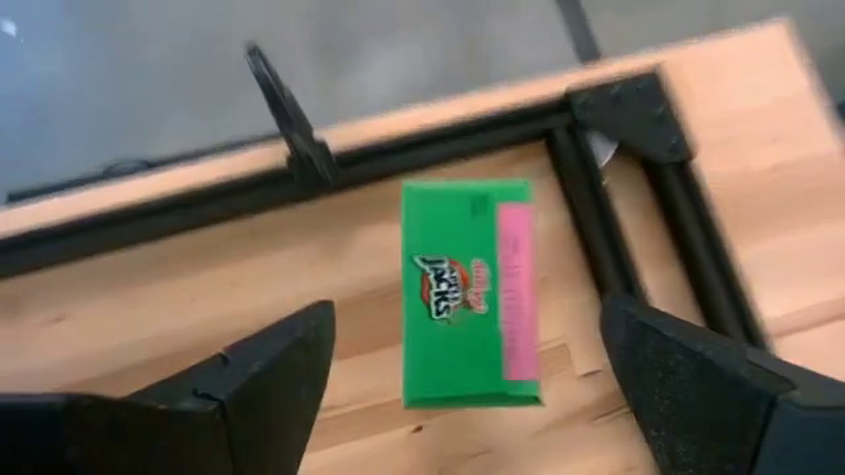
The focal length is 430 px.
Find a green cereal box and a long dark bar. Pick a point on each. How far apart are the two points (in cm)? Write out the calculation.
Green cereal box: pixel (468, 218), depth ≈ 13.2 cm
Long dark bar: pixel (714, 281), depth ≈ 23.4 cm
Offset across the image ≈ 14.9 cm
Depth offset = 23.4 − 13.2 = 10.2 cm
Total distance = √(offset across the image² + depth offset²) = √(14.9² + 10.2²) = 18.1 cm
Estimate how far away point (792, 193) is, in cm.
25.6
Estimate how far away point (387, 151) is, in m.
0.252
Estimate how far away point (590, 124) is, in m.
0.244
